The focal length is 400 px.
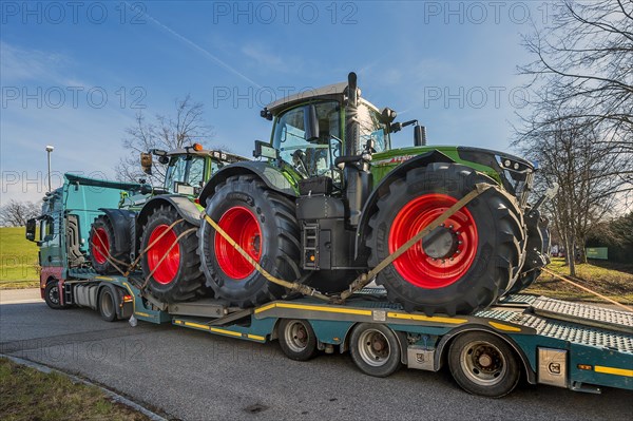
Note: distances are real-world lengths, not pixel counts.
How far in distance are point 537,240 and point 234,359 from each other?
3977mm

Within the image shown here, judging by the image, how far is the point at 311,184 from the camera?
5176 mm

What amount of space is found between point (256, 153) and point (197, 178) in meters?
3.14

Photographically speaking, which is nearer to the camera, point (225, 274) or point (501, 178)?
point (501, 178)

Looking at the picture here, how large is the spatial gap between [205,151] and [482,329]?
6.38m

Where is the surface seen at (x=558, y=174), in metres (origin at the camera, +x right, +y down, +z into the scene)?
(9.03, -1.34, 15.03)

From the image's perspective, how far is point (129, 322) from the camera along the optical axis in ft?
25.4

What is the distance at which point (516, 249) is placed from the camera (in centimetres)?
355

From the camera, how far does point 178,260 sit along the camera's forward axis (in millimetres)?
6930

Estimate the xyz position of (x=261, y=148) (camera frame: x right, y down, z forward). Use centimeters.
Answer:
(-80, -90, 580)

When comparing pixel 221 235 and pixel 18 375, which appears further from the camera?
pixel 221 235

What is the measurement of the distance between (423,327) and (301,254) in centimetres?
182

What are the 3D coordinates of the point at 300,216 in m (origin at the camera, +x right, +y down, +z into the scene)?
(-0.21, 0.08, 5.16)

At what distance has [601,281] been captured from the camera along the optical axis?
13469 mm

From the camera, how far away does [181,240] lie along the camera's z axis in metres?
6.48

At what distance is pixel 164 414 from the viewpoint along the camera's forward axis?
3553 millimetres

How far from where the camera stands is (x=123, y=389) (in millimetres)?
4172

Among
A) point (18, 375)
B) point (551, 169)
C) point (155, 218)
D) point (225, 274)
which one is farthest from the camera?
point (551, 169)

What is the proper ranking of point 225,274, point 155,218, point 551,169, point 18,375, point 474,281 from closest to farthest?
point 474,281
point 18,375
point 225,274
point 155,218
point 551,169

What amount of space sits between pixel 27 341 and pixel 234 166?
4.65m

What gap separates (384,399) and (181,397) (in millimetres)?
1956

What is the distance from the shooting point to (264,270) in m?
5.11

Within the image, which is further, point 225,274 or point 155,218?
point 155,218
